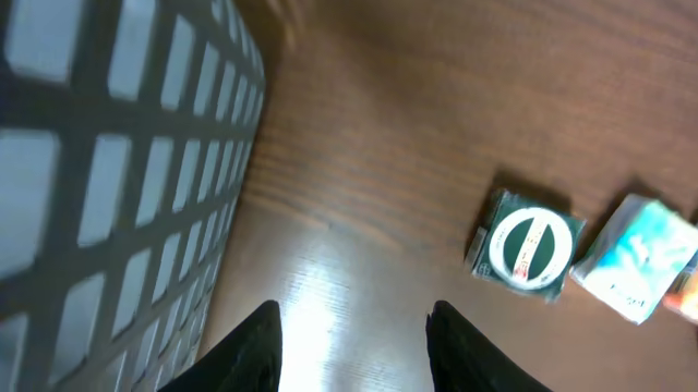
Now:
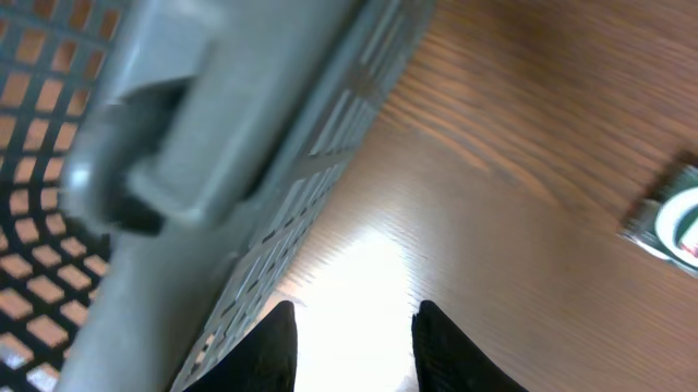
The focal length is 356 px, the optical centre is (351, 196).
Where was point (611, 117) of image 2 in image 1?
[428, 152]
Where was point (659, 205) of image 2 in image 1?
[488, 233]
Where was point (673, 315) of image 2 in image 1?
[530, 330]
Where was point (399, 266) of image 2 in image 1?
hidden
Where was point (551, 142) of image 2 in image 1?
[379, 187]
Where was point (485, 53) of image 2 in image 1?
[293, 110]
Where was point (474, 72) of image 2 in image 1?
[287, 130]
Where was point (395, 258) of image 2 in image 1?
hidden
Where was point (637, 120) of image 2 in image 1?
[452, 151]
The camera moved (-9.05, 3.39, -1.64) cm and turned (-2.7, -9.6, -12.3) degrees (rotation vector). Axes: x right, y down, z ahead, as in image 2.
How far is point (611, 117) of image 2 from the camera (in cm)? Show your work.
Match in image 1: (428, 152)
Lens distortion: small
Corrected for the turn = (428, 152) rotated by (2.7, 9.6, 12.3) degrees = (504, 157)
Shift in x = 504 - 611 = -107 px
Pixels from centre = 504 - 351 = 153 px
Depth = (focal length * move right - pixels from centre * move ahead) / shift = (356 * (-9.05) - 153 * (-1.64)) / (-107) = (-3221.8 - (-250.92)) / (-107) = -2970.88 / (-107) = 27.8 cm
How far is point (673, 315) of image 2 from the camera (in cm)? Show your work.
Match in image 1: (530, 330)
Lens distortion: small
Corrected for the turn = (530, 330) rotated by (2.7, 9.6, 12.3) degrees = (572, 367)
Shift in x = 572 - 673 = -101 px
Pixels from centre = 572 - 351 = 221 px
Depth = (focal length * move right - pixels from centre * move ahead) / shift = (356 * (-9.05) - 221 * (-1.64)) / (-101) = (-3221.8 - (-362.44)) / (-101) = -2859.36 / (-101) = 28.3 cm
